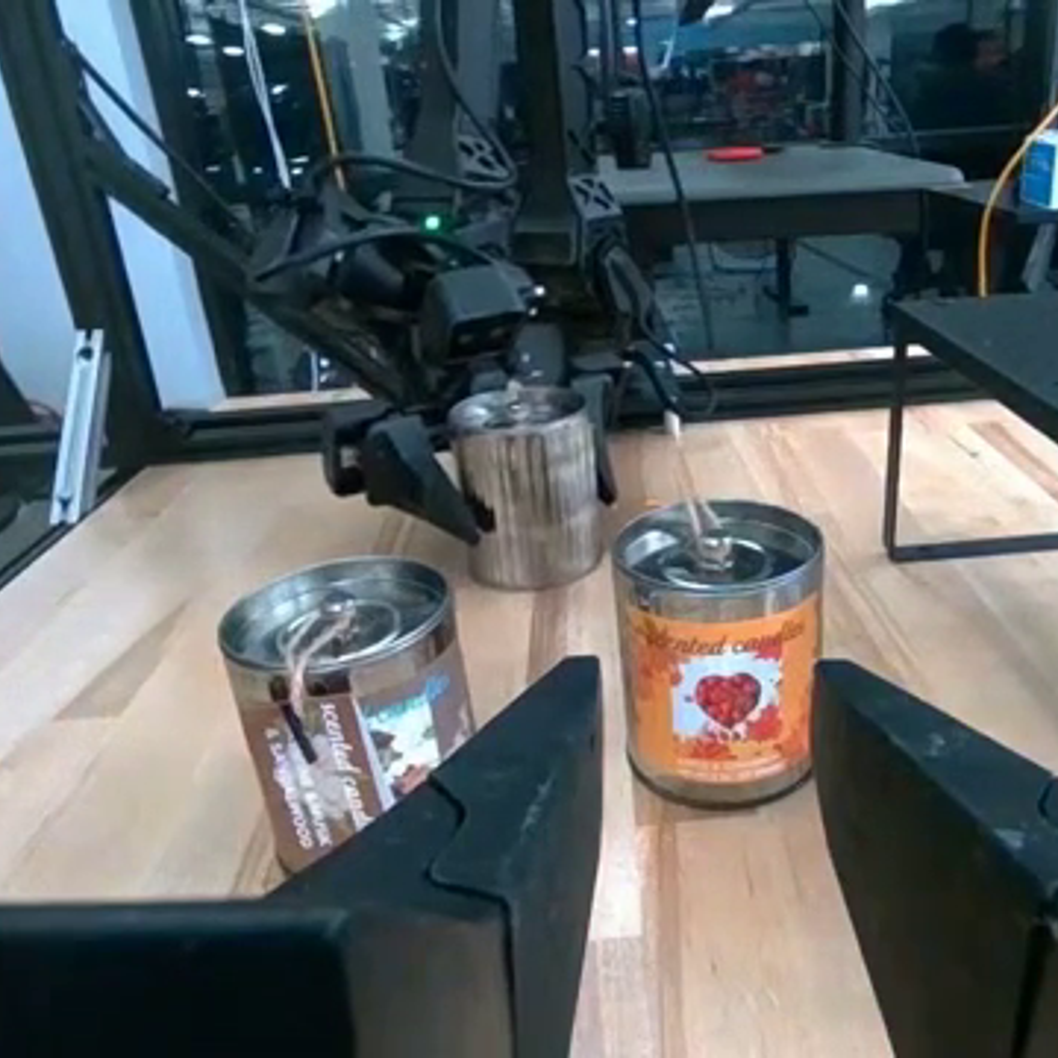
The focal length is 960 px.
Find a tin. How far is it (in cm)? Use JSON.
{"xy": [351, 733], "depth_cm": 28.9}
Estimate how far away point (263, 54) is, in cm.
319.5
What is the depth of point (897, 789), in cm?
8.0
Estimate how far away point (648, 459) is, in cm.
71.5
